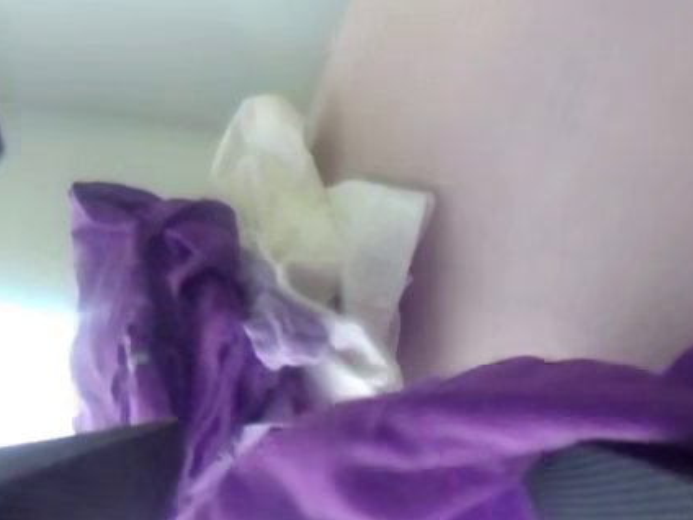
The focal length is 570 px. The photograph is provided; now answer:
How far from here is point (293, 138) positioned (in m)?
0.43

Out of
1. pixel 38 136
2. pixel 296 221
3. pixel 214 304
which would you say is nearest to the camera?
pixel 214 304

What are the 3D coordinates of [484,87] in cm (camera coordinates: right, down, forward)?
(7.6, -9.6, 29.6)

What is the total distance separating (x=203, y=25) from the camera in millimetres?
1369

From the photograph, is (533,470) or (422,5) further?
(422,5)

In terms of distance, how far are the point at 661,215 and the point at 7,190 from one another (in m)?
1.20

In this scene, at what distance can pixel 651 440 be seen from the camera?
72mm

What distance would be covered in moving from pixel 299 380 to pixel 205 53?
1.36m

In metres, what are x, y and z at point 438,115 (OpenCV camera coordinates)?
(0.055, -0.087, 0.329)

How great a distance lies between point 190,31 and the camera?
136.9cm

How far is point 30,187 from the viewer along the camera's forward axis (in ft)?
3.56

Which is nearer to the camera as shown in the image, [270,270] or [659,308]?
[659,308]

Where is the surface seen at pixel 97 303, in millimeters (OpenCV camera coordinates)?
(-192, 31, 404)

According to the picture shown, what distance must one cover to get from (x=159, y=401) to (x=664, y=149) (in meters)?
0.27

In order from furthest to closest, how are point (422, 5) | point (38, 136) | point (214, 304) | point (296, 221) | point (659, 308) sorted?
point (38, 136) → point (296, 221) → point (422, 5) → point (214, 304) → point (659, 308)

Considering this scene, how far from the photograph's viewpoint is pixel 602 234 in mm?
225

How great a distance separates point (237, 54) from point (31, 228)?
77.4cm

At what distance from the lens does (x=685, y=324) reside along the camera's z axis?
187 mm

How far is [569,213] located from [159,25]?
1.36 meters

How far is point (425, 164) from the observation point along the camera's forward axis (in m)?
0.34

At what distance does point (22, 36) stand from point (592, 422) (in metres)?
1.52

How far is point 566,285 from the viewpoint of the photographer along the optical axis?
241 millimetres

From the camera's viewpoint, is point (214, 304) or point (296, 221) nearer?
point (214, 304)
